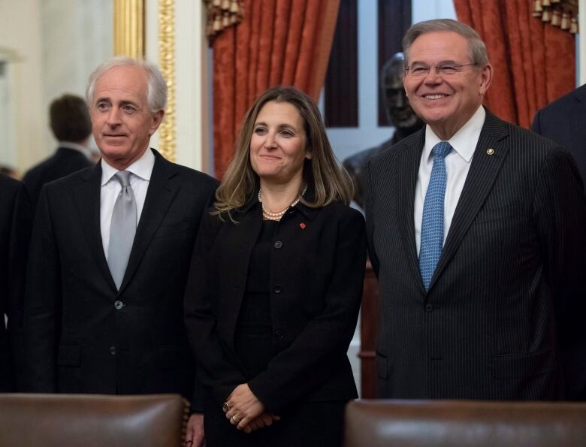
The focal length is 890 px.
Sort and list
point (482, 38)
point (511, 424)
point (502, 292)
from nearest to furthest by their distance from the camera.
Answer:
point (511, 424), point (502, 292), point (482, 38)

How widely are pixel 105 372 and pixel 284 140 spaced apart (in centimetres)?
94

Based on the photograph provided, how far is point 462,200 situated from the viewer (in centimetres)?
265

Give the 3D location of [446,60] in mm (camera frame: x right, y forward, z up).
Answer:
(476, 2746, 505)

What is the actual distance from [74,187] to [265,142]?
2.25 feet

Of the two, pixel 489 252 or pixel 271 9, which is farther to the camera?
pixel 271 9

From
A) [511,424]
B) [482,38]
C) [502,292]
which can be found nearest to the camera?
[511,424]

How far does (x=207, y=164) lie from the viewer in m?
5.20

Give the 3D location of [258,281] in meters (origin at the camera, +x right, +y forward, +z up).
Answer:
(-0.11, 2.74, -0.18)

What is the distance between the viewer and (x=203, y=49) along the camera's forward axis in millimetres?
5156

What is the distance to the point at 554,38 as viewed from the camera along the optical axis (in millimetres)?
4879

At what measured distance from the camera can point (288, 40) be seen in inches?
204

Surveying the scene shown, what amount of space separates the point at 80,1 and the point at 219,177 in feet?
4.59

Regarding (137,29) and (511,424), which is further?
(137,29)

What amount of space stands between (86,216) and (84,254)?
0.43 ft

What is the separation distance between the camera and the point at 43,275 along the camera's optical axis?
2.92 meters

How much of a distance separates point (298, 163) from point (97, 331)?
0.84m

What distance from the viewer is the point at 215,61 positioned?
521cm

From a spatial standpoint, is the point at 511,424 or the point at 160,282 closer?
the point at 511,424

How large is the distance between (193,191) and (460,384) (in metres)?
1.09

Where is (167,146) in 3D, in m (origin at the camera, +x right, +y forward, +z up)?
(-0.72, 5.10, 0.45)

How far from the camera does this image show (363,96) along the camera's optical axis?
7574mm

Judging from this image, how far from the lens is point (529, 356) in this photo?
2582 mm
